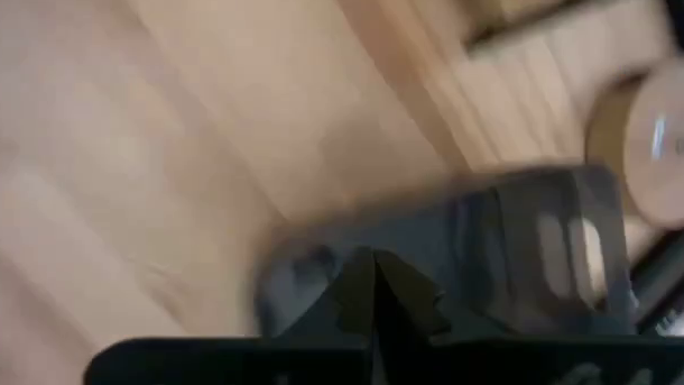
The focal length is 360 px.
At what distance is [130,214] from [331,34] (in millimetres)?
167

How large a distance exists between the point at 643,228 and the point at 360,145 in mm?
293

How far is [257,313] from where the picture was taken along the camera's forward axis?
236 millimetres

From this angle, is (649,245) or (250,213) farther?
(649,245)

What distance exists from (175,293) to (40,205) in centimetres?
8.7

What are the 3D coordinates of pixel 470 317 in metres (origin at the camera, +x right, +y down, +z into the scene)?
(0.023, 0.023, 0.065)

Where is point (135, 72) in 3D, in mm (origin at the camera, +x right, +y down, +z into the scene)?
(-118, -68, 205)

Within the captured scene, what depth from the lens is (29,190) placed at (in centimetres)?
19.3

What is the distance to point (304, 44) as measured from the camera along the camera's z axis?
0.23 m

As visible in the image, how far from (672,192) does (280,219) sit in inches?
13.09

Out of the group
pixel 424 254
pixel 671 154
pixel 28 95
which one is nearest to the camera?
pixel 28 95

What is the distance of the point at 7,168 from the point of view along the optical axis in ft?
0.62

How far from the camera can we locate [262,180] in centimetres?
23.2

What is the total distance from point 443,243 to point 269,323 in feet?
0.45

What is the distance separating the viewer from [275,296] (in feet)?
0.78

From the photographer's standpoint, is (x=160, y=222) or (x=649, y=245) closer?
(x=160, y=222)

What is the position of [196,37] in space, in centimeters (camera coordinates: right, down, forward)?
(-8.6, -9.1, 21.4)

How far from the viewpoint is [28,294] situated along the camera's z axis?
0.644ft

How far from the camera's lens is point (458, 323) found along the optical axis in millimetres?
62

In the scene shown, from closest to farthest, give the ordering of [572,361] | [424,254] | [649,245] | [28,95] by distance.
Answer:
[572,361], [28,95], [424,254], [649,245]

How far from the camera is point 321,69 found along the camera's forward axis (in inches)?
9.38

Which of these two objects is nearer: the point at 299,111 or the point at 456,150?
the point at 299,111

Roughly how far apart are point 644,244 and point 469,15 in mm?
277
